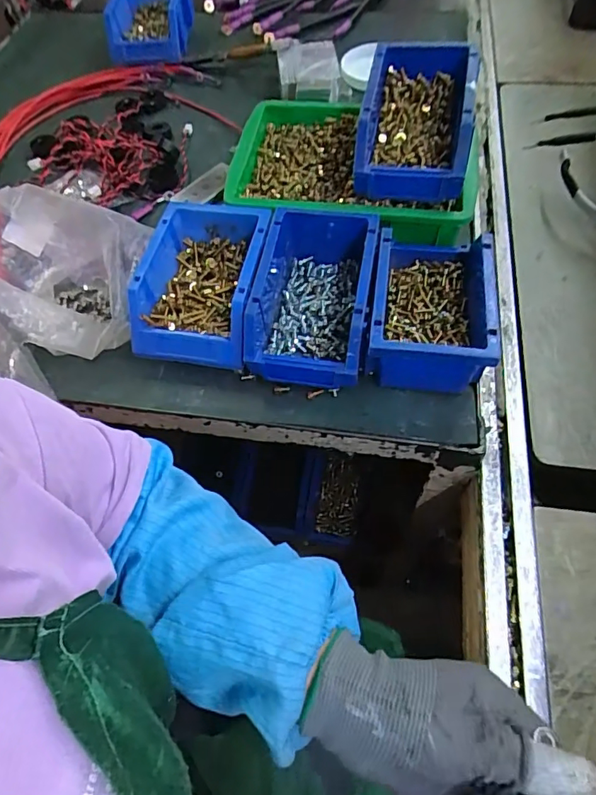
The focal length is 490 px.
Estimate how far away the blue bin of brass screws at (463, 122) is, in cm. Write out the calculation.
Endpoints: (415, 43), (415, 201)
Real span ≈ 15.6 cm
Span in the image = 201 - 43 = 158 px
Distance from the camera = focal length × real span / span in the image = 490 × 15.6 / 158 = 48.4 cm
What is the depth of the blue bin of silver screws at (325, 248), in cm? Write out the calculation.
Endpoints: (320, 212), (295, 385)
Real span ≈ 16.7 cm
Span in the image = √((320 - 295)² + (385 - 212)²) = 175 px
Distance from the camera = focal length × real span / span in the image = 490 × 16.7 / 175 = 46.8 cm
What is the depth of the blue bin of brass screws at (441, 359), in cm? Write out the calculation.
Endpoints: (432, 246), (432, 392)
Real span ≈ 13.7 cm
Span in the image = 392 - 246 = 146 px
Distance from the camera = focal length × real span / span in the image = 490 × 13.7 / 146 = 46.0 cm
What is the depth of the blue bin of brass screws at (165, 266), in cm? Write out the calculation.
Endpoints: (209, 204), (179, 362)
Real span ≈ 15.8 cm
Span in the image = √((209 - 179)² + (362 - 204)²) = 161 px
Distance from the camera = focal length × real span / span in the image = 490 × 15.8 / 161 = 48.1 cm
